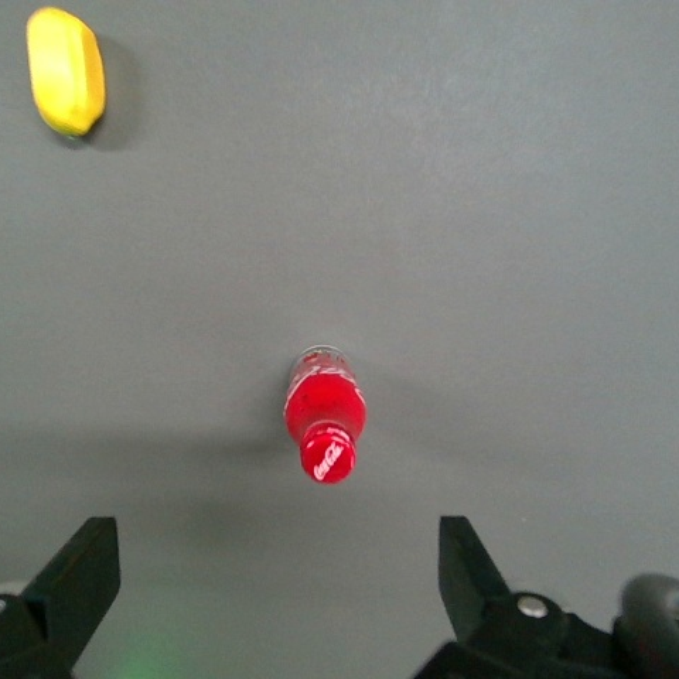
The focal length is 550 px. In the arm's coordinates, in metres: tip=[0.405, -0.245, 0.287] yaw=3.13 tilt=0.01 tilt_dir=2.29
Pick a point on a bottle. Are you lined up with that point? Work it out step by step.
Bottle: at (323, 406)
Going straight down, the gripper lands at: (290, 380)
Error right in the image ≈ 0.020 m
Error up in the image ≈ -0.004 m
Image right, in the arm's axes = (cos(yaw), sin(yaw)) = (cos(3.13), sin(3.13)) = (-1.000, 0.012)
Image up, in the arm's axes = (-sin(yaw), cos(yaw)) = (-0.012, -1.000)
Move = error right × image right + error up × image up = 0.020 × (-1.000, 0.012) + (-0.004) × (-0.012, -1.000) = (-0.020, 0.004) m
New position = tip + move = (0.405, -0.245) + (-0.020, 0.004) = (0.385, -0.241) m
Distance to move = √((-0.020)² + 0.004²) = 0.02040 m
Lined up (within 0.02 m)? 0.02040 ≥ 0.02, so no
